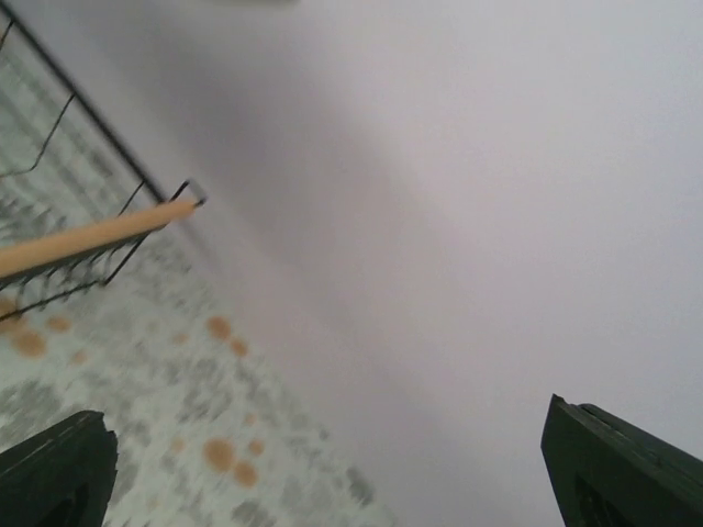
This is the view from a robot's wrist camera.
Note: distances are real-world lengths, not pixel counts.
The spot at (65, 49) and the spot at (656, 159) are 77.1 centimeters apart.
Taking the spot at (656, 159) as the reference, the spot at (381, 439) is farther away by 21.7 centimeters.
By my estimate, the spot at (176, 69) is 60.7 centimeters from the camera.
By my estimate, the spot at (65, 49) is 67.6 centimeters from the camera.
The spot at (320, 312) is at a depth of 62.6 centimeters.
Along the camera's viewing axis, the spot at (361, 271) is 58.2 centimeters out.
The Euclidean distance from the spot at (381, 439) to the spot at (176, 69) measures 56.6 centimeters.
